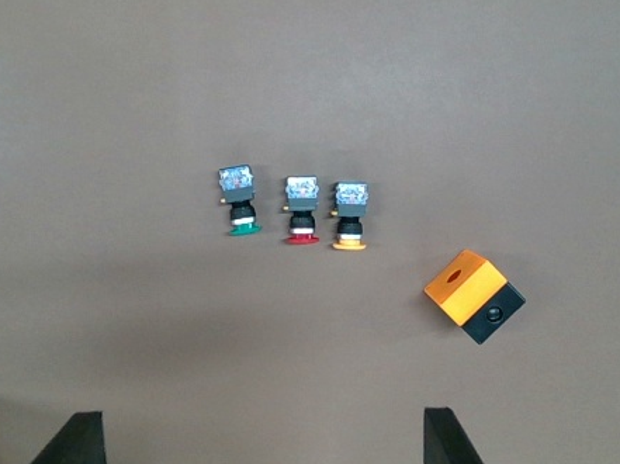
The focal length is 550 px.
### What's the range from the camera to the yellow button at column 347, row 221, in cm? No need to be exact. Write numbers in words.
sixty-three centimetres

### Looking at this photo, what's the depth of point column 418, row 127, in cm? No need to be exact. Write numbers in words.
sixty-four centimetres

### What is the Euclidean distance between the yellow button at column 347, row 221 and point column 471, row 33, in cm? No need to be exact. Write numbers in words.
twenty-six centimetres

### What's the camera depth reading for point column 471, row 33, in cm? No need to be exact. Write numbers in words.
sixty-two centimetres

### Find the distance between point column 489, row 71 and the camera. Measure in cm. No need to be exact. Write numbers in words.
sixty-three centimetres

### Depth of point column 412, row 388 from the viewer, in cm? No need to be exact. Write numbers in words.
sixty-eight centimetres

